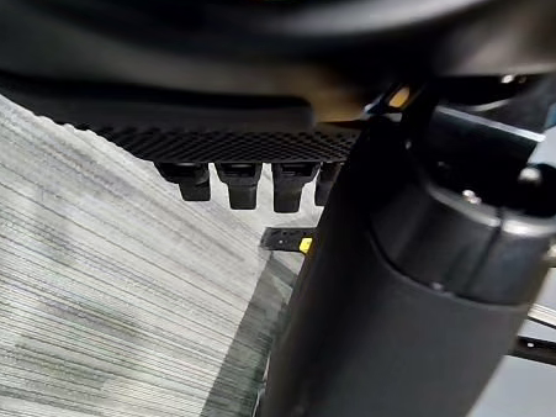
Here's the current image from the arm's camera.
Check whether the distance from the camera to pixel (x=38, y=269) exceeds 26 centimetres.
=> Yep
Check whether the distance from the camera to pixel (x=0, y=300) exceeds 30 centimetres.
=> Yep
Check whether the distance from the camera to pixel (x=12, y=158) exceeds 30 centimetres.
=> Yep
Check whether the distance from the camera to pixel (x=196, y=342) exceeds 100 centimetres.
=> Nope
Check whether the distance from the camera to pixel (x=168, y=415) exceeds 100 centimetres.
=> Nope
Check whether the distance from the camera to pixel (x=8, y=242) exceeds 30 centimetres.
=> Yep
